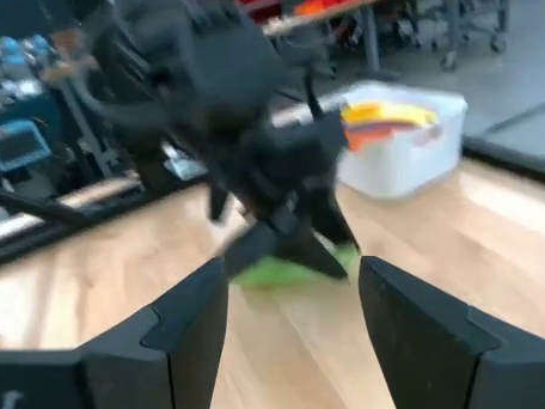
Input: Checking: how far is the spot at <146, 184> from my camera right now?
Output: 59.4 cm
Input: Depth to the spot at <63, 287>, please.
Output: 45.8 cm
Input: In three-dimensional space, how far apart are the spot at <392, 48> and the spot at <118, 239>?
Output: 432.6 cm
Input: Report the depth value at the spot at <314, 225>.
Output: 35.0 cm
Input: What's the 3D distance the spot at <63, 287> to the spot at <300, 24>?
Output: 307.2 cm
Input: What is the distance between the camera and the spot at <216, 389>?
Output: 28.9 cm
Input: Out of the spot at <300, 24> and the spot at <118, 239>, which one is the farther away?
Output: the spot at <300, 24>
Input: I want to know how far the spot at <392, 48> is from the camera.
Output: 420.4 cm
